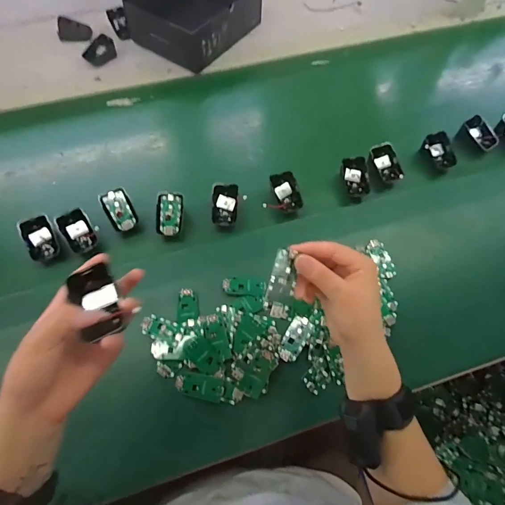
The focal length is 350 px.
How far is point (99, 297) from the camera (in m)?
0.310
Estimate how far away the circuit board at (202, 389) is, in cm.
47.5
